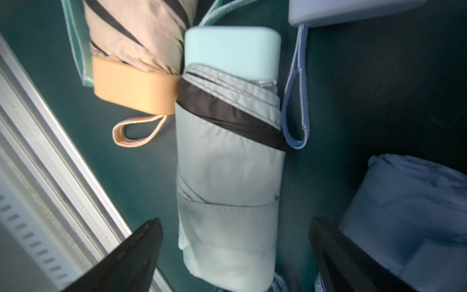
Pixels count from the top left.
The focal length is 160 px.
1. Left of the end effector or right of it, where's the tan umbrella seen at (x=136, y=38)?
For the tan umbrella seen at (x=136, y=38), it's left.
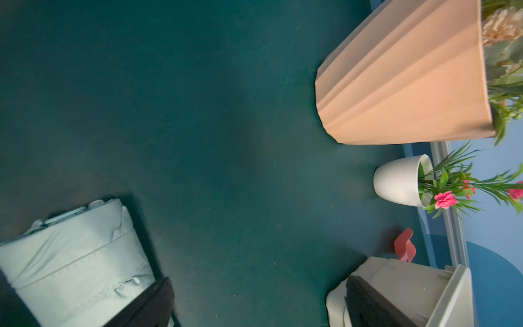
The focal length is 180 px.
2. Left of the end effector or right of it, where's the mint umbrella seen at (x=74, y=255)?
For the mint umbrella seen at (x=74, y=255), it's left.
